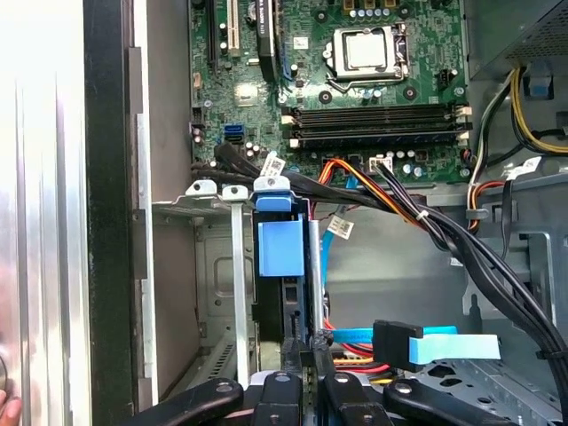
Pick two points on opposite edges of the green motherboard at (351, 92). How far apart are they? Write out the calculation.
True size ~ 24.6 cm
Edge pixels: (192, 92), (465, 92)
Apparent size = 465 - 192 = 273 px
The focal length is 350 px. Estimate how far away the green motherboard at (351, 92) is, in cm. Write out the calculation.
Distance = focal length * true size / apparent size = 350 * 24.6 / 273 = 31.5 cm
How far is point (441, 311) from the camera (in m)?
0.323
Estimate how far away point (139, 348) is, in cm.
15.8
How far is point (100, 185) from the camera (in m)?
0.155
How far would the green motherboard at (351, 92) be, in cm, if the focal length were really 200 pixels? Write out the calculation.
Distance = focal length * true size / apparent size = 200 * 24.6 / 273 = 18.0 cm
